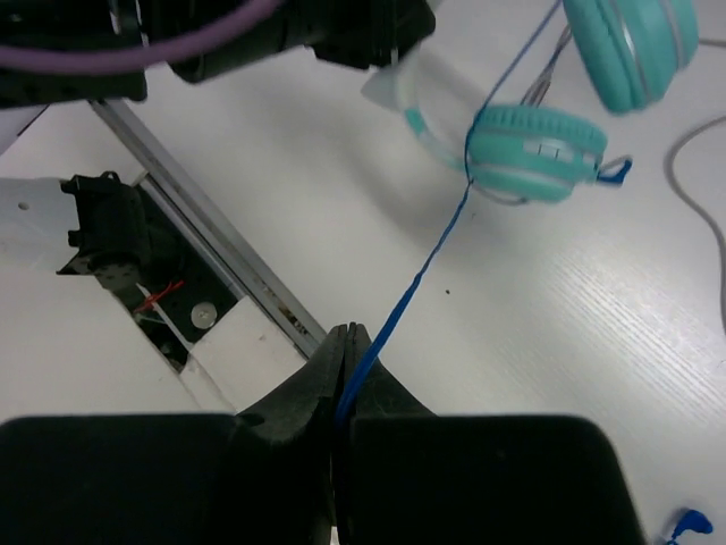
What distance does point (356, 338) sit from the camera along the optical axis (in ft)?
0.421

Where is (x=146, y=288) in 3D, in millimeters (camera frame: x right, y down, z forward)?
(-244, 15, 498)

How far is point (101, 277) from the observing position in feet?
1.303

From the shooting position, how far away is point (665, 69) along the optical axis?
257mm

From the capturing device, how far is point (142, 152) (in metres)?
0.543

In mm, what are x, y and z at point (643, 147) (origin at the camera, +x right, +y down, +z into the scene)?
(267, -123, 425)

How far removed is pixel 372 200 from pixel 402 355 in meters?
0.164

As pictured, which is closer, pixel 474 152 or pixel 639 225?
pixel 474 152

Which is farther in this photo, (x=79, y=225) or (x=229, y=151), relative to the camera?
(x=229, y=151)

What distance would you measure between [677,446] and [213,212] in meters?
0.510

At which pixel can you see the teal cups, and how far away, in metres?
[533, 153], 0.279 metres

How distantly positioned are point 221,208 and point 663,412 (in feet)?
1.584

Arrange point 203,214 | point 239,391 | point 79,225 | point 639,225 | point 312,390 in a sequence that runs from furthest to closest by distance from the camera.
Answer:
point 203,214, point 239,391, point 639,225, point 79,225, point 312,390

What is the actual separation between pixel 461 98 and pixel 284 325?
30.3 cm

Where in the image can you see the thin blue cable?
[398, 308]

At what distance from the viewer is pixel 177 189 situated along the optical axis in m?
0.527

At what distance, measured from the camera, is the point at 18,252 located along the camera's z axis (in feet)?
1.087

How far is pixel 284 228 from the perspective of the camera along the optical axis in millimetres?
490

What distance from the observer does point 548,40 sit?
1.514ft
